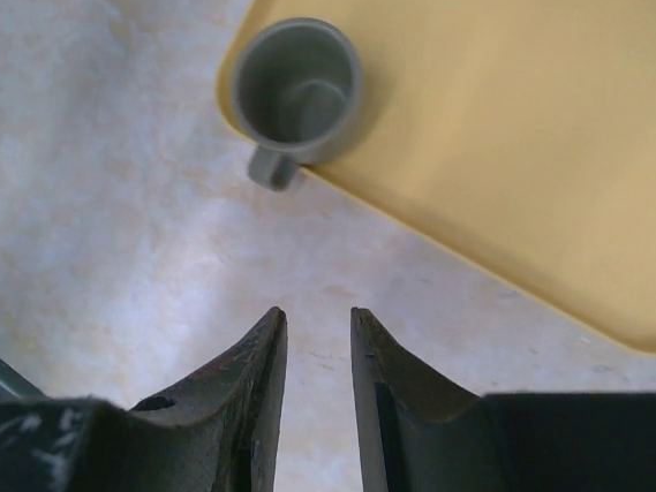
The real-world distance between the spot at pixel (4, 57) and the dark grey-green cup at (296, 88) is approximately 9.1 inches.
The scene depth at the dark grey-green cup at (296, 88) is 10.6 inches.
The scene depth at the spot at pixel (437, 75) is 10.2 inches.
Of the spot at pixel (272, 392) and the spot at pixel (4, 57), the more distant from the viewpoint is the spot at pixel (4, 57).
The distance from the camera to the spot at pixel (88, 59) comes out to 12.4 inches.
A string stretched from the spot at pixel (517, 194) to the spot at pixel (580, 350) would measure 3.6 inches.
The direct distance between the spot at pixel (437, 75) and the spot at pixel (272, 392) works out to 8.5 inches.
